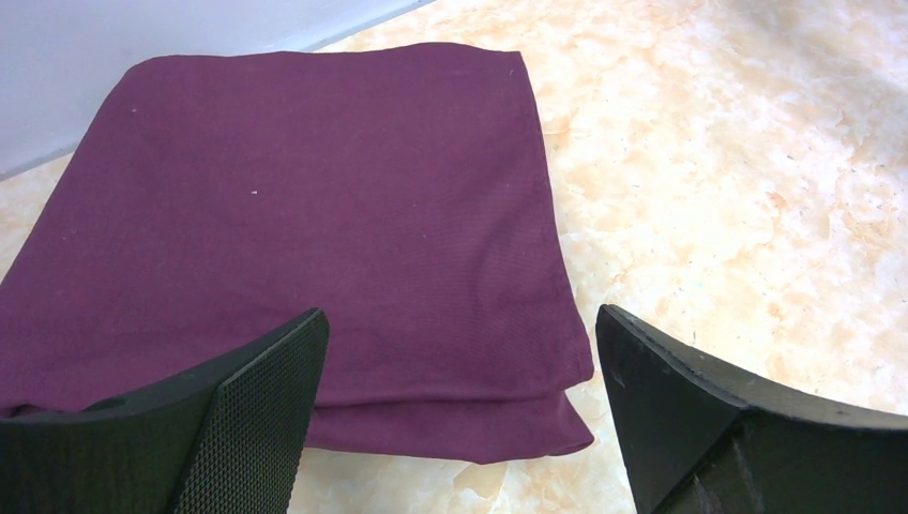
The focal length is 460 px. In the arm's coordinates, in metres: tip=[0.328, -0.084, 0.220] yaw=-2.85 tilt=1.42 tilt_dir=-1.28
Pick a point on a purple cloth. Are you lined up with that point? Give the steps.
Purple cloth: at (288, 182)
Where the gripper would land, going straight down: (471, 409)
Gap right in the image ≈ -0.139 m
Gap up in the image ≈ 0.171 m
Image right, in the arm's axes = (cos(yaw), sin(yaw)) = (cos(-2.85), sin(-2.85)) = (-0.958, -0.287)
Image up, in the arm's axes = (-sin(yaw), cos(yaw)) = (0.287, -0.958)
Move = gap right × image right + gap up × image up = -0.139 × (-0.958, -0.287) + 0.171 × (0.287, -0.958) = (0.182, -0.124) m
New position = tip + move = (0.328, -0.084) + (0.182, -0.124) = (0.510, -0.208) m
Distance to move = √(0.182² + (-0.124)²) = 0.220 m
Lined up (within 0.02 m)? 0.220 ≥ 0.02, so no
